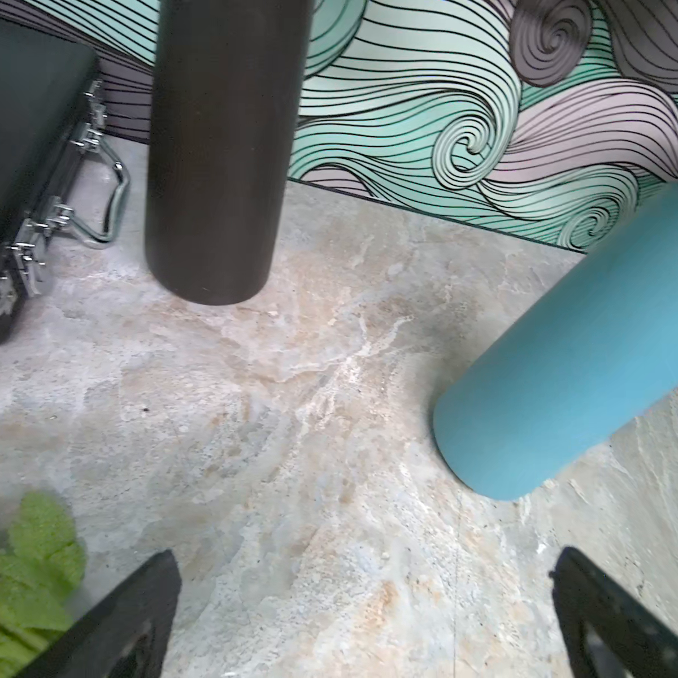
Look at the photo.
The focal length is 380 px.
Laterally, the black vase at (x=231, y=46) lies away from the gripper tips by 7.0 centimeters left.
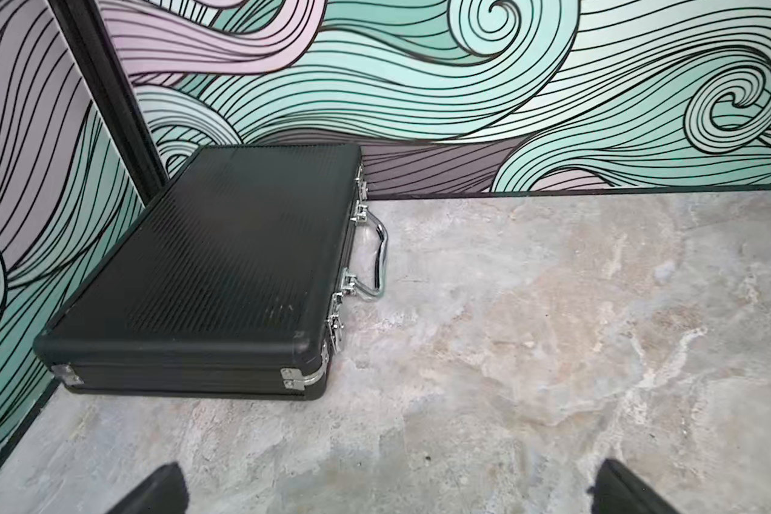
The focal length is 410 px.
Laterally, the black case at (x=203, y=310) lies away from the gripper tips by 14.1 centimeters left.
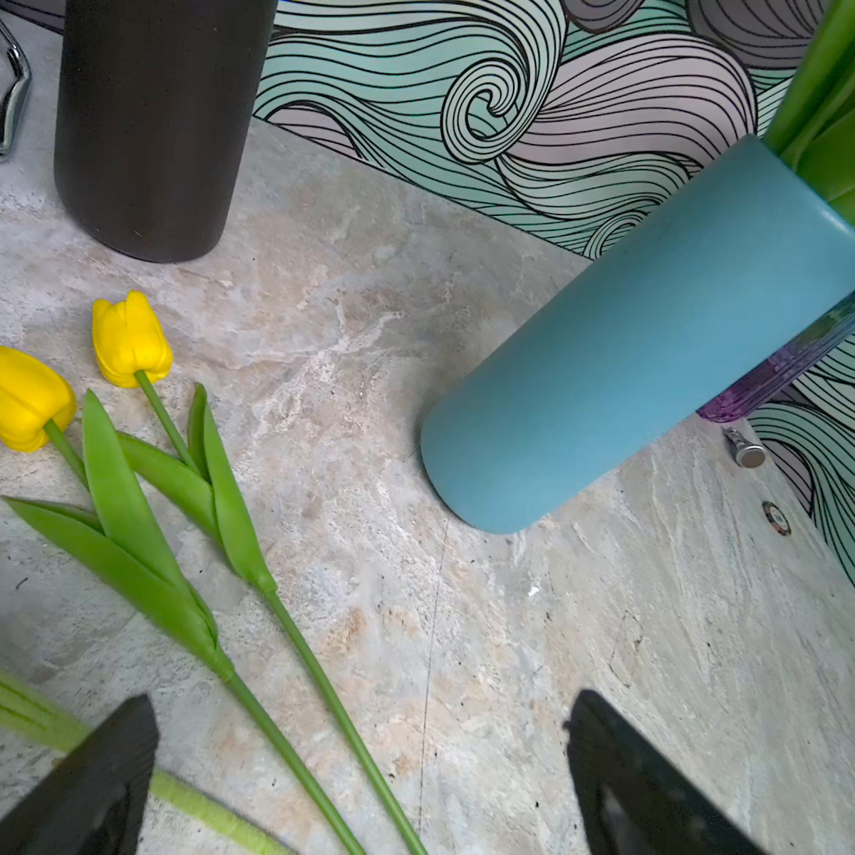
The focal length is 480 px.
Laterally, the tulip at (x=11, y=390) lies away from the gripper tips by 14.3 centimeters left.
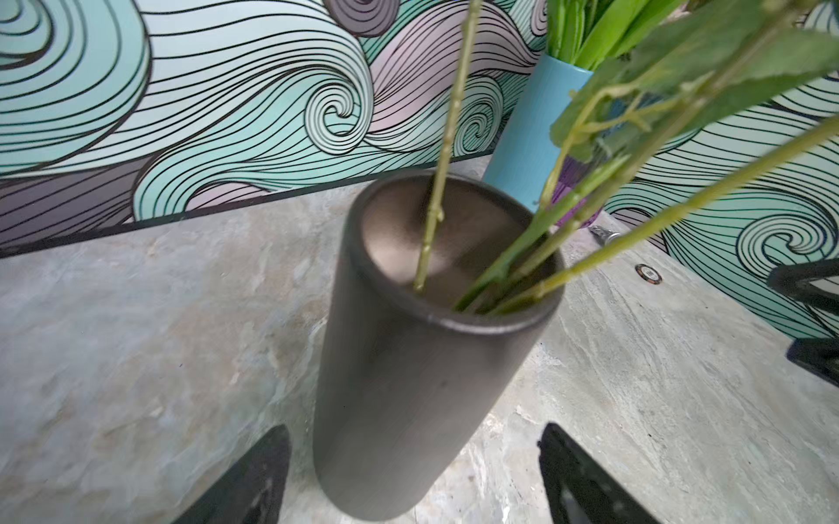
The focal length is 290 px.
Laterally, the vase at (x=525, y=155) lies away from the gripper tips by 14.9 centimeters right.
